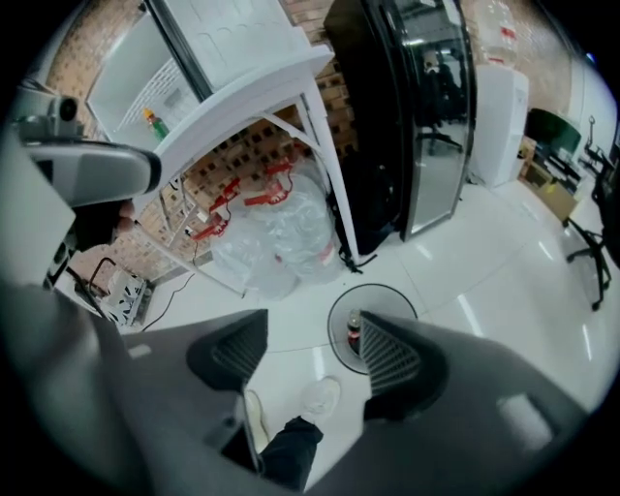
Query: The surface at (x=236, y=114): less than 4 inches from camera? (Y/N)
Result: N
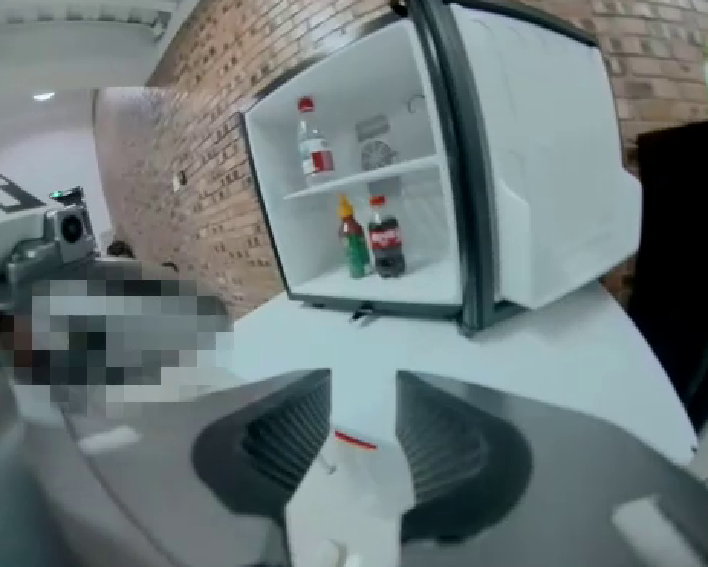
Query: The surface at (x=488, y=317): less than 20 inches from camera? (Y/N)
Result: Y
